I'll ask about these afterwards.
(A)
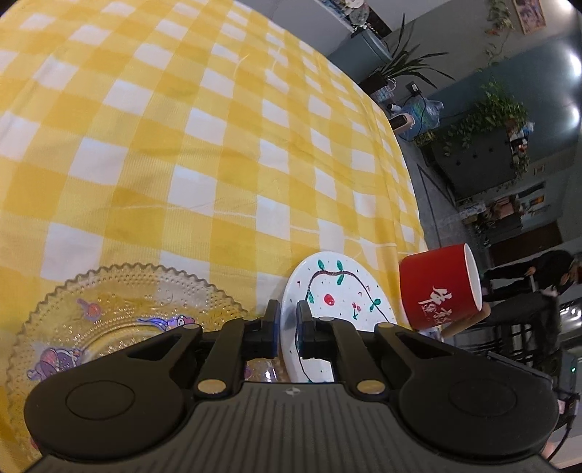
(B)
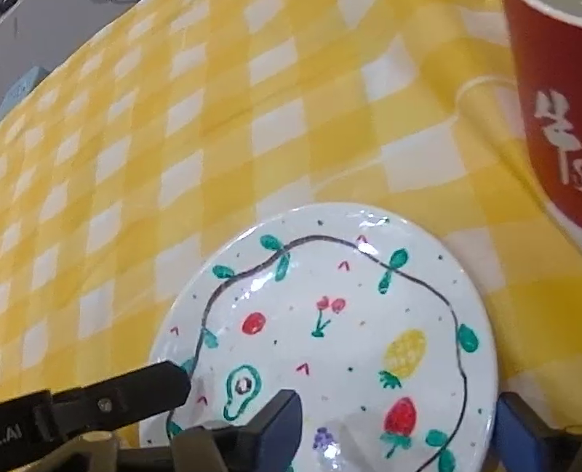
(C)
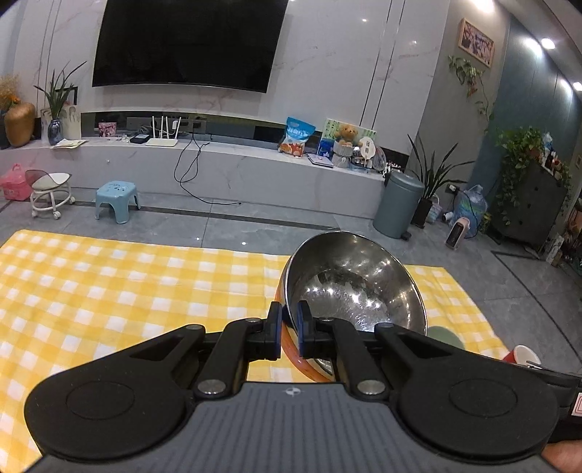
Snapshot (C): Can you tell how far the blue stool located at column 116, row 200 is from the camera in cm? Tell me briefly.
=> Around 116 cm.
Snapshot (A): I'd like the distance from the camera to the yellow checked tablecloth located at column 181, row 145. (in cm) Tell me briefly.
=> 16 cm, roughly.
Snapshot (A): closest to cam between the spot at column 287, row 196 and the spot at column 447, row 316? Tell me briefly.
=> I'd say the spot at column 287, row 196.
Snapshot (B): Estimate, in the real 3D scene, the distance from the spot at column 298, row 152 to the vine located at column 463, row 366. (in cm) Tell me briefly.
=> approx 14 cm
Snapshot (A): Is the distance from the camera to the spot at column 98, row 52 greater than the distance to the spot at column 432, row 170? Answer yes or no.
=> no
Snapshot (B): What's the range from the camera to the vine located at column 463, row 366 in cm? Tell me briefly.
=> 16 cm or so.
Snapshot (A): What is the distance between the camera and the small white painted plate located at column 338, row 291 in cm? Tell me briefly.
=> Depth: 21 cm.
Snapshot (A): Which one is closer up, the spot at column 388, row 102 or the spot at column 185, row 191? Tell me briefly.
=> That would be the spot at column 185, row 191.
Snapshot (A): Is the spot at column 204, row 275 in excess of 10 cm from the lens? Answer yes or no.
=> yes
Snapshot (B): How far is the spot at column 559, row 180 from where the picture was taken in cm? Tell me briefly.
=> 15 cm or so.
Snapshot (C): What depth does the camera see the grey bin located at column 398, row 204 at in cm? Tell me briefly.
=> The depth is 163 cm.
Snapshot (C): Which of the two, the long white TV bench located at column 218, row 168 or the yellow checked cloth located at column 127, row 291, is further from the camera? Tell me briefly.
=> Farther: the long white TV bench
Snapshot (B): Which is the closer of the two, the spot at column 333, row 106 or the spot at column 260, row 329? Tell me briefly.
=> The spot at column 260, row 329, by the look of it.
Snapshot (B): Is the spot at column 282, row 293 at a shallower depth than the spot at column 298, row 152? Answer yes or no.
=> yes
